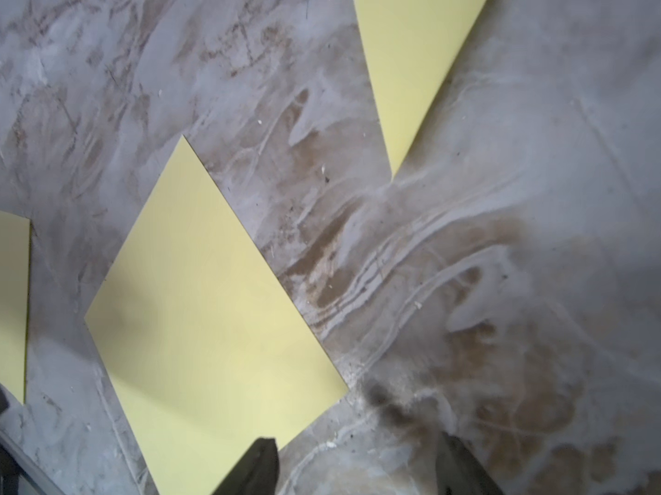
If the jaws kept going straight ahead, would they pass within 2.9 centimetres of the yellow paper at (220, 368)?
No
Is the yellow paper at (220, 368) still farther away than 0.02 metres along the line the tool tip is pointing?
Yes
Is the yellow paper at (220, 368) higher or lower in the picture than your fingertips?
Higher
